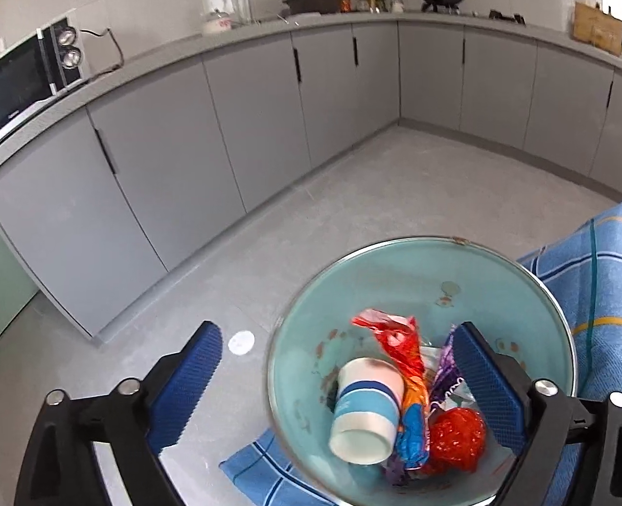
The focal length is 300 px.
[request] How much further from the lens than point 580,312 is point 182,114 (mm)?
[reply] 646
[request] I need the actual distance from point 220,75 to point 584,190, not the on-screen one. [mm]
[reply] 1830
[request] Which has the larger distance to the camera, point 99,201 or point 472,36?
[reply] point 472,36
[request] Find the distance between point 238,384 and the camera. [mm]
[reply] 766
[request] If I'm looking through this camera, how far away is point 584,190 (mm)?
[reply] 1119
[request] Give me the range from the camera to point 220,75. [mm]
[reply] 839
[request] how far is point 99,201 from point 472,36 in real life
[mm]
[reply] 1785
